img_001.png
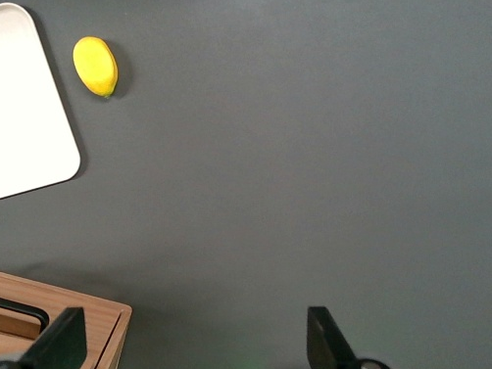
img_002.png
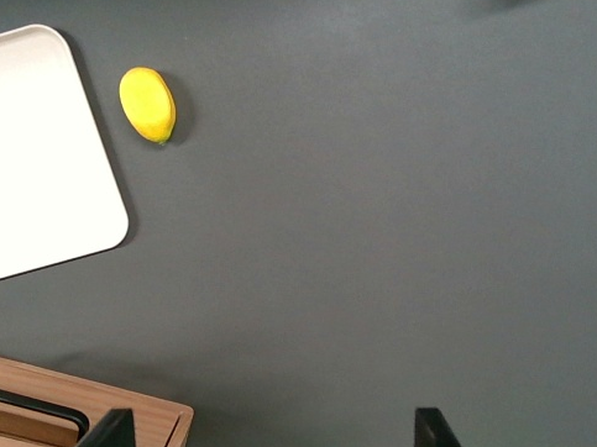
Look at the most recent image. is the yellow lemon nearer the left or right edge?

Left

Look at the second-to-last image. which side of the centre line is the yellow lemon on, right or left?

Left

